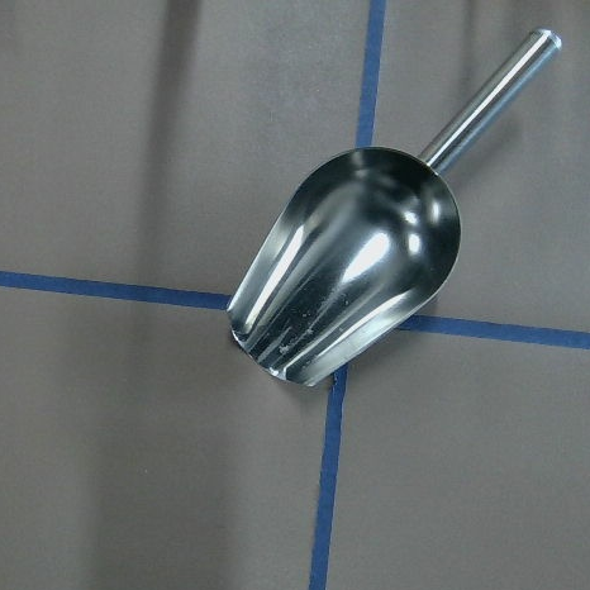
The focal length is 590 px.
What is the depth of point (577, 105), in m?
0.360
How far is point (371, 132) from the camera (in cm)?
37.1
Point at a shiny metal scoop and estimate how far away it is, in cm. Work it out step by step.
Position in the image: (362, 246)
Opposite edges: (251, 356), (560, 47)
Size in pixels = sqrt((560 - 251)^2 + (356 - 47)^2) = 437 px
Real size ≈ 24.1 cm
Distance = focal length * real size / size in pixels = 590 * 24.1 / 437 = 32.5 cm
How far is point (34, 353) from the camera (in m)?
0.382
